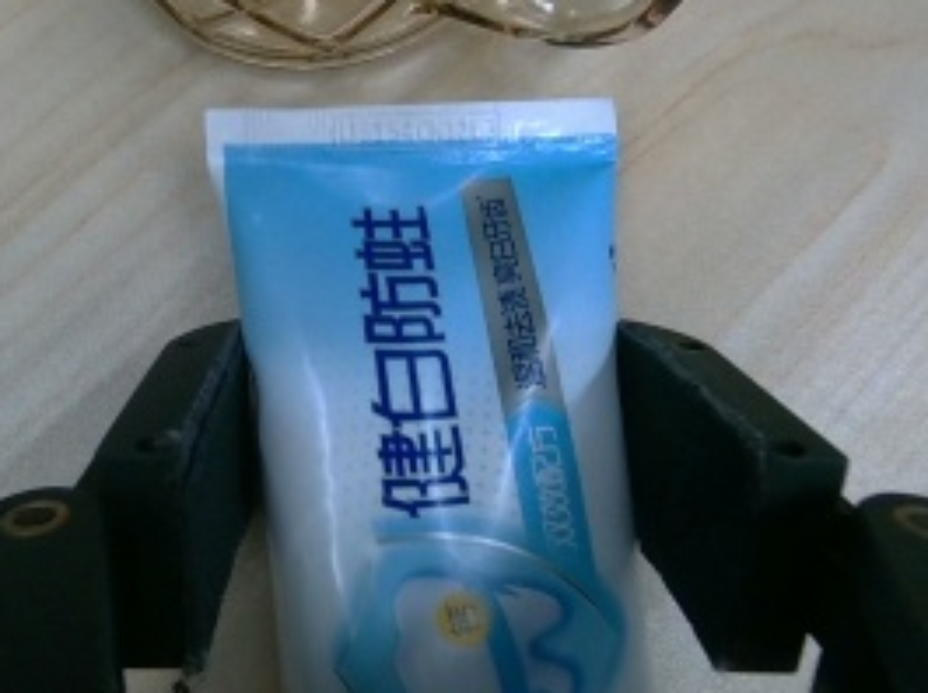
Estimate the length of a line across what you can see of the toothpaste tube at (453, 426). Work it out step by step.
Physical size ≈ 3.8 cm
Edges: (264, 438), (618, 417)
Size in the image = √((618 − 264)² + (438 − 417)²) = 355 px
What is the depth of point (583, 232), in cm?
9.4
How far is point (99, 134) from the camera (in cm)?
11.9
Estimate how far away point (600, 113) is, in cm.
10.9
